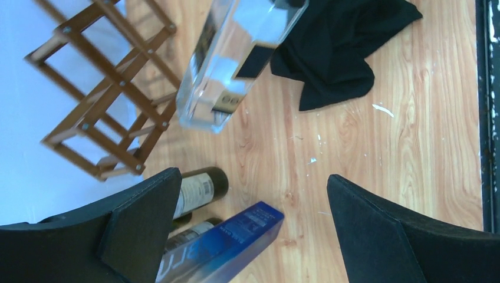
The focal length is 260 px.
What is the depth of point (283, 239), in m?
0.487
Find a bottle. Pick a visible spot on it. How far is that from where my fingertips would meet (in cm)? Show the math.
Where the fingertips would meet: at (253, 175), depth ≈ 14.9 cm
Bottle: at (249, 25), depth ≈ 21.8 cm
Forward = object depth − fingertip depth = 21.8 − 14.9 = 6.9 cm
Right of the fingertips ≈ -0.4 cm
Down from the fingertips ≈ -12.1 cm
Distance = √(forward² + right² + down²) = √(6.9² + (-0.4)² + (-12.1)²) = 13.9 cm
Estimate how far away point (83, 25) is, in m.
0.409
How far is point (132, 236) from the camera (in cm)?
9.2
